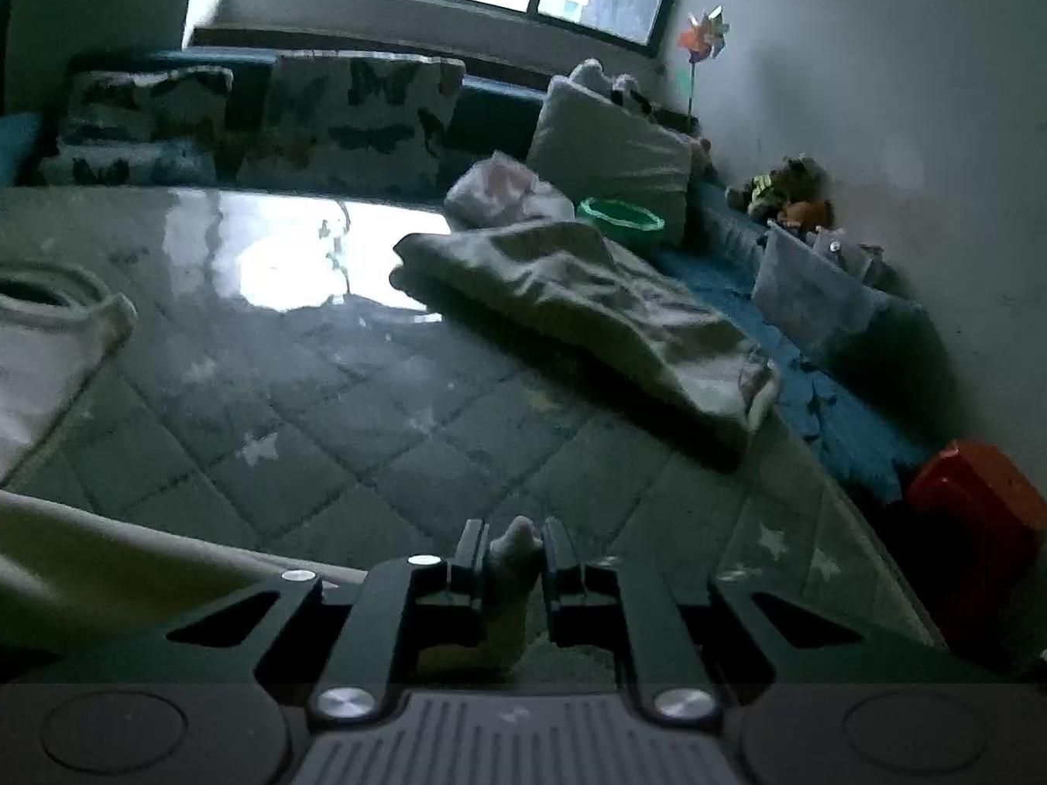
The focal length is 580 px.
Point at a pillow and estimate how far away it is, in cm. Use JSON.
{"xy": [608, 162], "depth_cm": 174.9}
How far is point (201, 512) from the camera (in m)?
0.20
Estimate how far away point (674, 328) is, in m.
0.42
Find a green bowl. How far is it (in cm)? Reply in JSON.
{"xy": [619, 218], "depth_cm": 164.7}
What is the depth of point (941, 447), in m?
1.14
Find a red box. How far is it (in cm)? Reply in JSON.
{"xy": [980, 503], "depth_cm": 80.0}
